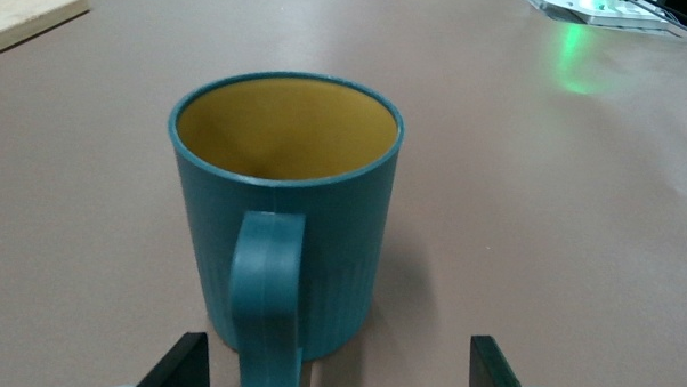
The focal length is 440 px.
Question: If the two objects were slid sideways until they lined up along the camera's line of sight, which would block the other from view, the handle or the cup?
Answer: the handle

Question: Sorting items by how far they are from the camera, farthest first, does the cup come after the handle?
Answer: no

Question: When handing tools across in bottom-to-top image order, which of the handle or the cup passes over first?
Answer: the handle

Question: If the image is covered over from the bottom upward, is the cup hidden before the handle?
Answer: no

